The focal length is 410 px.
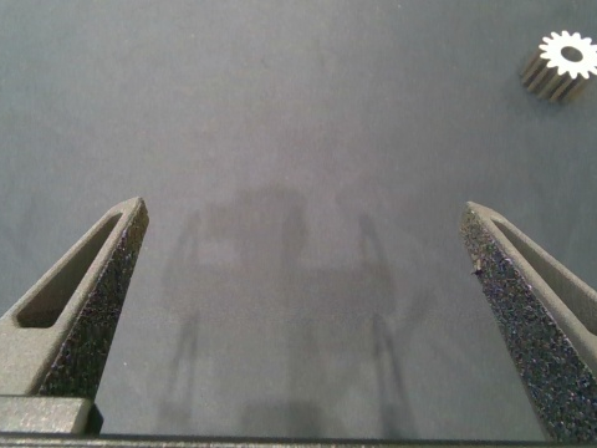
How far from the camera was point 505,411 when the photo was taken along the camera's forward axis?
0.221 metres

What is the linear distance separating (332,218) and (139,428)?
0.161m

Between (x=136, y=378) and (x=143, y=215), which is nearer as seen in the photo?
(x=143, y=215)

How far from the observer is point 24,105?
0.275 metres

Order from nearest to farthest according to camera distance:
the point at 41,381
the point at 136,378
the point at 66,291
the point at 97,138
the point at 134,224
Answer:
the point at 41,381, the point at 66,291, the point at 134,224, the point at 136,378, the point at 97,138

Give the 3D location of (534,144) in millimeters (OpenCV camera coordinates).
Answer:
(162, -55, 289)

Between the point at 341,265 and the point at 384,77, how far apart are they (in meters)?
0.152

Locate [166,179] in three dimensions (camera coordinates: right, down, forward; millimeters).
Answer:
(-88, -29, 261)

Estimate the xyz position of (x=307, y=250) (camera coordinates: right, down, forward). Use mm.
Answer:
(5, 16, 249)

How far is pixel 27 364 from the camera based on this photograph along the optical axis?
66 millimetres

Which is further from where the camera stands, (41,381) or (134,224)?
(134,224)

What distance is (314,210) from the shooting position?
0.851 feet

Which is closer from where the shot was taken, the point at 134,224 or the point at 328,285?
the point at 134,224

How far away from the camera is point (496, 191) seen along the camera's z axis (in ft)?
0.897

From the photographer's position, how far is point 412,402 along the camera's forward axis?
0.722 feet

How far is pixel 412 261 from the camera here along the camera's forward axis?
0.251m

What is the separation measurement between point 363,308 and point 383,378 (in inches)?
1.55

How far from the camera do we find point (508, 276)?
103 mm

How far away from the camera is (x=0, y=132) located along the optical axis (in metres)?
0.266

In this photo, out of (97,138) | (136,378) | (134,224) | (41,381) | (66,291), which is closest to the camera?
(41,381)

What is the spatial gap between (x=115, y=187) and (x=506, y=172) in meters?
0.260

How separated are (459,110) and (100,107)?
0.847 feet
